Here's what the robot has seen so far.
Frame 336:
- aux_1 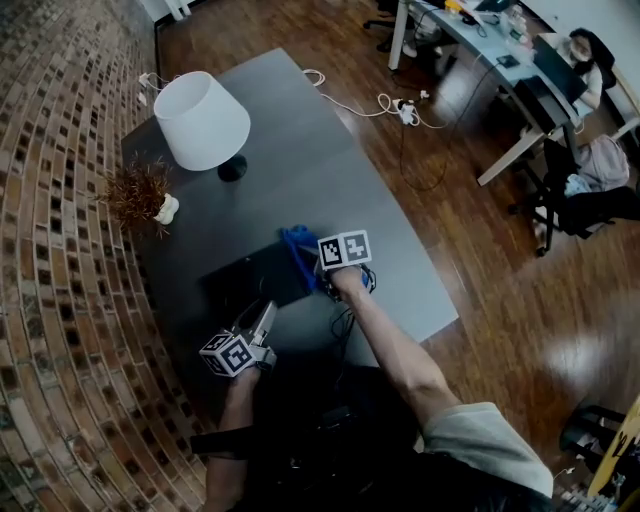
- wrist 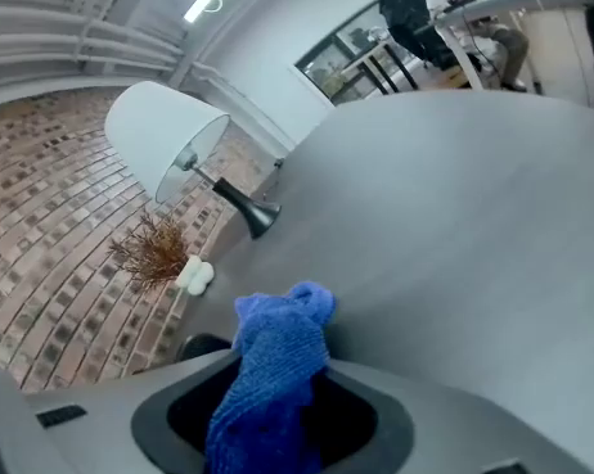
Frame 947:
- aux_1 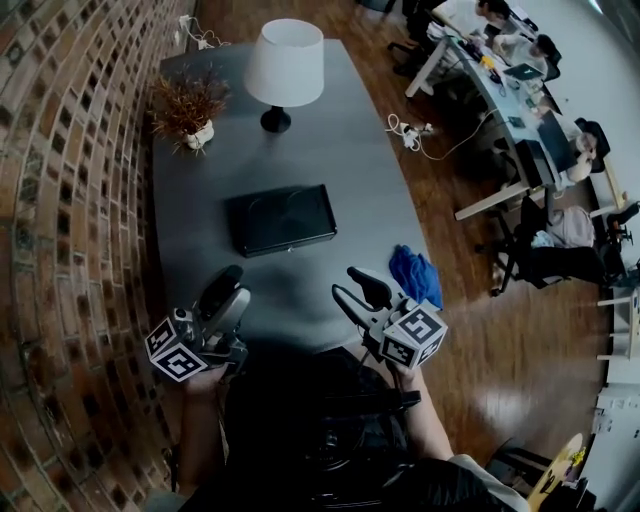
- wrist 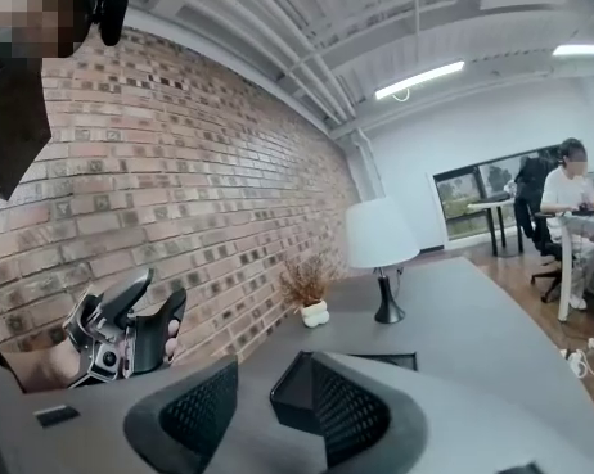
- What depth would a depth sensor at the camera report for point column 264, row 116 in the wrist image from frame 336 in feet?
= 9.8
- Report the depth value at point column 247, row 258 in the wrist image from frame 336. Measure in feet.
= 1.2
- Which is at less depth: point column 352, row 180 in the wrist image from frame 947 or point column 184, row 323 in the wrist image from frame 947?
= point column 184, row 323 in the wrist image from frame 947
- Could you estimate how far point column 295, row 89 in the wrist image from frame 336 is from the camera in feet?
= 9.2
